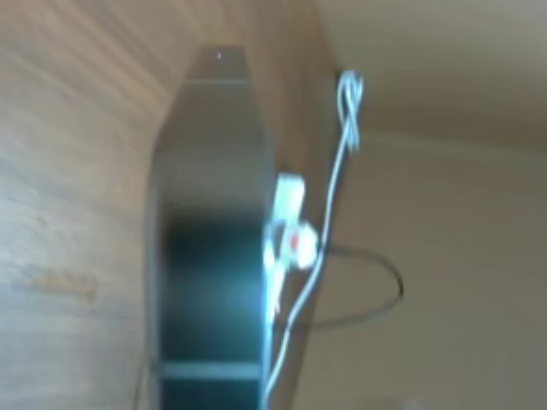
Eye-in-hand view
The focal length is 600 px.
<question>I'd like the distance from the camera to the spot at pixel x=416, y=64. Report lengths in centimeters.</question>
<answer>86.1 centimeters.</answer>
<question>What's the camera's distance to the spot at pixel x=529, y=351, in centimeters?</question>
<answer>100.2 centimeters.</answer>
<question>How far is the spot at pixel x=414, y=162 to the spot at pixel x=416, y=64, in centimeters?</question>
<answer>28.6 centimeters.</answer>
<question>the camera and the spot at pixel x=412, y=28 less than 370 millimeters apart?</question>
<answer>No.</answer>
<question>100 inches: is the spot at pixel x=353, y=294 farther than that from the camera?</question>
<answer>No.</answer>
